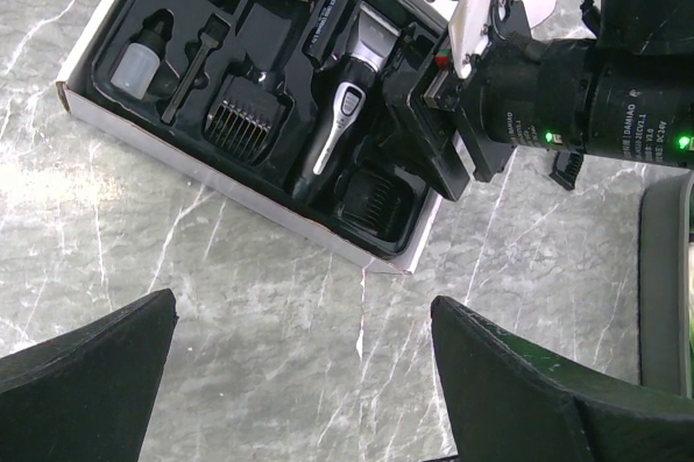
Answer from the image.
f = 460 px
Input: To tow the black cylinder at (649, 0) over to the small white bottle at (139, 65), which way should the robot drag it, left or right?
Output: Left
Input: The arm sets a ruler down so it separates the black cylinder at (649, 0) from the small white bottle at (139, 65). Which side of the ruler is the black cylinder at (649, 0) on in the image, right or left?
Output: Right
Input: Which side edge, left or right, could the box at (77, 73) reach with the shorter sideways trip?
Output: Left
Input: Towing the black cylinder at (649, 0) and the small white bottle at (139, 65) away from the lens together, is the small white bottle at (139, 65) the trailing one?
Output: No
